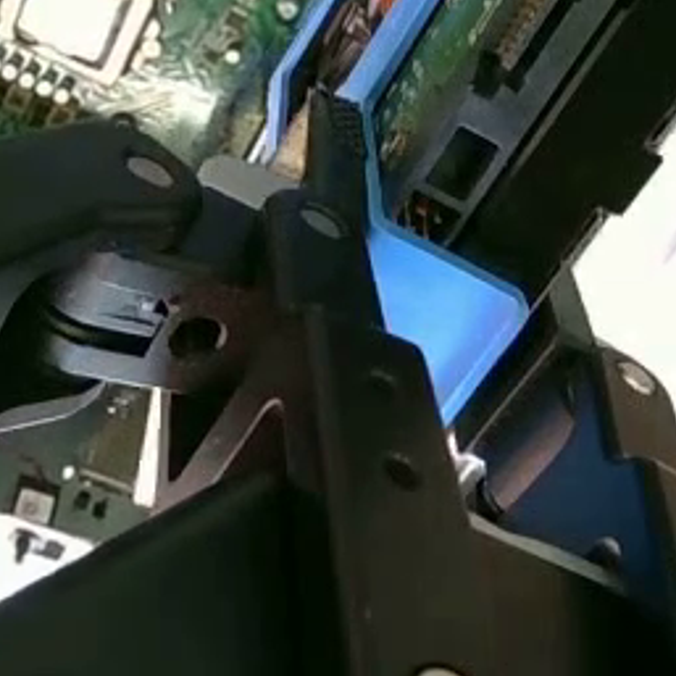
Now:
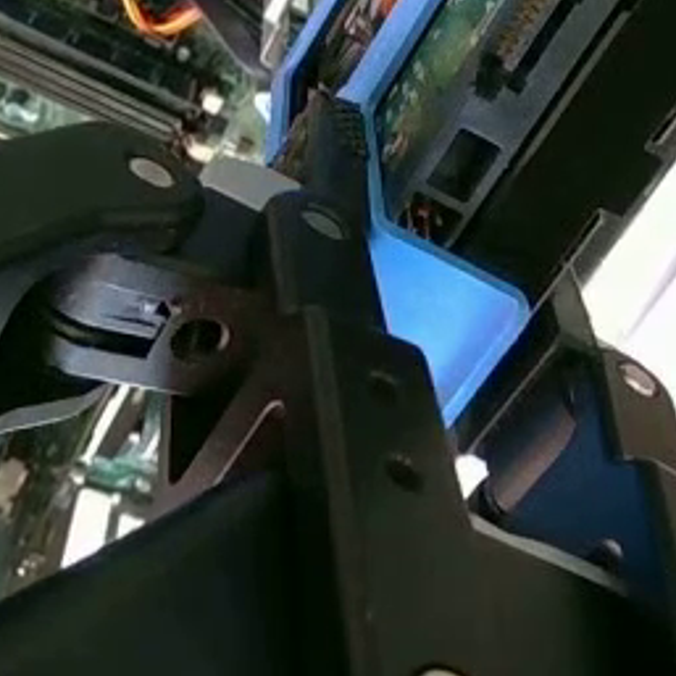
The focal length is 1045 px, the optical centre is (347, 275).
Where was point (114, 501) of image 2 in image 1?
hidden
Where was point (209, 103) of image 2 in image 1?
out of view
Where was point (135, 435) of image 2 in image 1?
hidden
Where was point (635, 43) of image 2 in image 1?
moved
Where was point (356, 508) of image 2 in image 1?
on the gripper
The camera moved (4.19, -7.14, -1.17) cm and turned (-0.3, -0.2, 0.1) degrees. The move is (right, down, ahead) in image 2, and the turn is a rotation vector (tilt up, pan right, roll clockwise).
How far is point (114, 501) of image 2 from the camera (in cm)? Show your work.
Same point in image 1: hidden, so can't triangulate
Depth ≈ 49.9 cm
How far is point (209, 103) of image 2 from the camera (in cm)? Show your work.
Same point in image 1: out of view, so can't triangulate
Depth ≈ 38.5 cm
